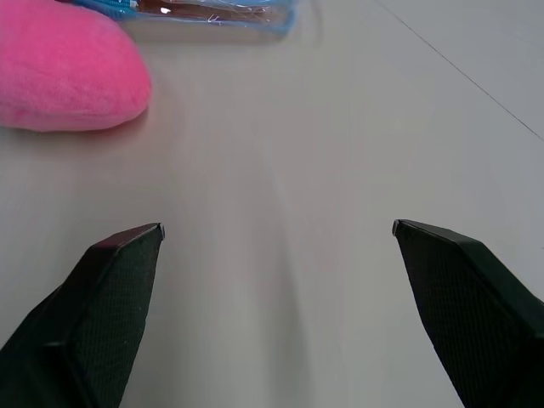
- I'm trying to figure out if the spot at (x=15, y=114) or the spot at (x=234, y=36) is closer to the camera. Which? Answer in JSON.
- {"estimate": "spot at (x=15, y=114)"}
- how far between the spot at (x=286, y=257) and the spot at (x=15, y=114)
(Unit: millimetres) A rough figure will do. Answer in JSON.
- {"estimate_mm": 146}
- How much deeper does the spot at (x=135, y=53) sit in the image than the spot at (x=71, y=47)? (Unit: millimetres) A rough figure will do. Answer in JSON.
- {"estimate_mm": 23}
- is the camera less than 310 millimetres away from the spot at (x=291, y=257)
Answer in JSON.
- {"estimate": true}
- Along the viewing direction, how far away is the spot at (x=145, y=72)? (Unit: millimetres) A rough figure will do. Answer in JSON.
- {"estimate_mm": 181}
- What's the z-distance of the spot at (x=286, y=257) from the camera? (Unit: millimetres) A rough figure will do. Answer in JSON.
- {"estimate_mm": 180}
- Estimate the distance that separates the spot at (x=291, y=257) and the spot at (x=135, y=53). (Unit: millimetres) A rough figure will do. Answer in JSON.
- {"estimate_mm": 137}
